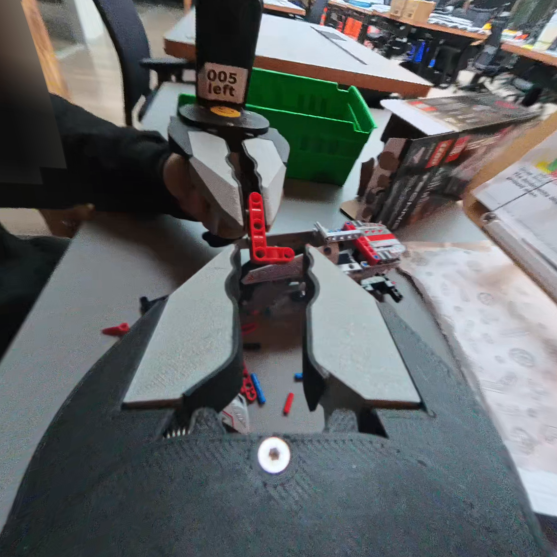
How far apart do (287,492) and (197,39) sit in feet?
0.86

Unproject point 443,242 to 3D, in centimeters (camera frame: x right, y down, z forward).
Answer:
(22.9, -5.2, 37.4)

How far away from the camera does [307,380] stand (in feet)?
0.26

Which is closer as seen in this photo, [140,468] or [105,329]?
[140,468]

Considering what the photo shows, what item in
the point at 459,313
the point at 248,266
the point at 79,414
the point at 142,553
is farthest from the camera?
the point at 459,313

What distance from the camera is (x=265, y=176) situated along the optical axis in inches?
6.49

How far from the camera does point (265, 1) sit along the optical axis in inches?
89.82

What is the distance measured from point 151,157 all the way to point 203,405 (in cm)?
28.1

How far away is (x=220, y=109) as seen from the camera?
223mm

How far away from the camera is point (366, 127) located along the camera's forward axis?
15.95 inches

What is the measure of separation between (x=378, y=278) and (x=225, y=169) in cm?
20.7

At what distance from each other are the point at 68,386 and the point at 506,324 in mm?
403

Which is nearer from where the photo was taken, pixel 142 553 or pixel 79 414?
pixel 142 553

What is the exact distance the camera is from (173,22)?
3.95 metres

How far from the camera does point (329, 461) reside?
5.0 cm

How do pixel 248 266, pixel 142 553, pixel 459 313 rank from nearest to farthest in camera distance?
pixel 142 553 → pixel 248 266 → pixel 459 313

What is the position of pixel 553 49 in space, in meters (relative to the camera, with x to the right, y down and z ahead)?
(1.721, -1.440, 1.665)

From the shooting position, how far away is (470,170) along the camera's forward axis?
1.310 feet

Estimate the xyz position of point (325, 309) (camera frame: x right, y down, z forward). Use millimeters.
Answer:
(16, 10, 92)

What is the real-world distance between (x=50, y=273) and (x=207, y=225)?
192mm

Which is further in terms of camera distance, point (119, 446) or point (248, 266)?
point (248, 266)

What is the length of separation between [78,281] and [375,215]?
0.33 metres

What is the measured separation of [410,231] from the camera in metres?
0.40
